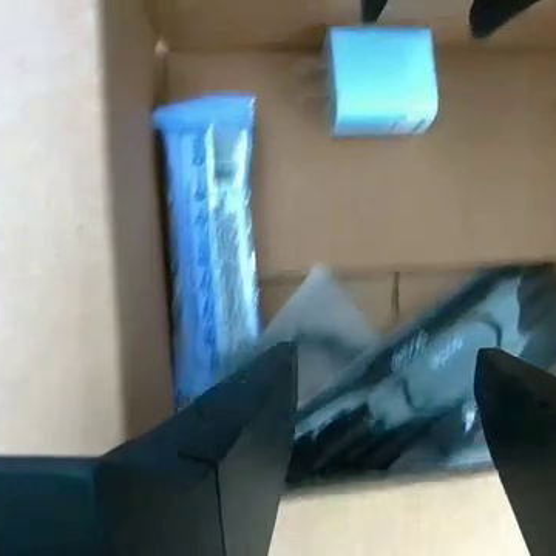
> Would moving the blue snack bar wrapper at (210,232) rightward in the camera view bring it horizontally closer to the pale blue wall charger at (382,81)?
Yes.
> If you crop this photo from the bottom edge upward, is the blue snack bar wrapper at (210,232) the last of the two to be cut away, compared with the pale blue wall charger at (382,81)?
No.
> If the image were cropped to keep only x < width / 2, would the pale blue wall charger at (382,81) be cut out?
Yes.
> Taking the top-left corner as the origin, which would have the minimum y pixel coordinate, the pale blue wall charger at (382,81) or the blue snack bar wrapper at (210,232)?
The pale blue wall charger.
